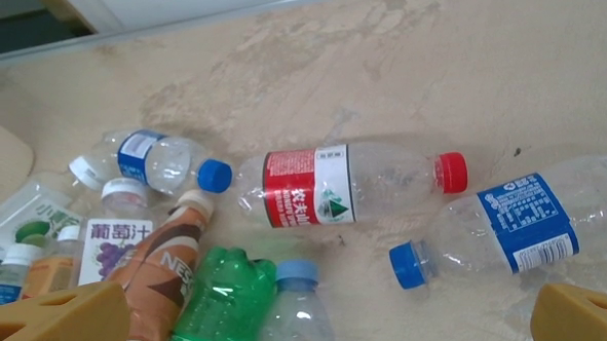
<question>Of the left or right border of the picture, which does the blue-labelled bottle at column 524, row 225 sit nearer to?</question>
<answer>right</answer>
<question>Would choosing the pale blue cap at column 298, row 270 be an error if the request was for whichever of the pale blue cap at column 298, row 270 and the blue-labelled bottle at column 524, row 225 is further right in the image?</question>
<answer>yes</answer>
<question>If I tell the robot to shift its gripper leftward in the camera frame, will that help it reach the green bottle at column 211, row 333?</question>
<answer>yes</answer>
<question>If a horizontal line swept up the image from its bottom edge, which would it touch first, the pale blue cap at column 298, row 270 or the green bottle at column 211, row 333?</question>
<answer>the green bottle</answer>
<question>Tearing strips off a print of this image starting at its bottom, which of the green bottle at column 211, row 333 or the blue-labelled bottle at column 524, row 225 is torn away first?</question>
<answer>the green bottle</answer>
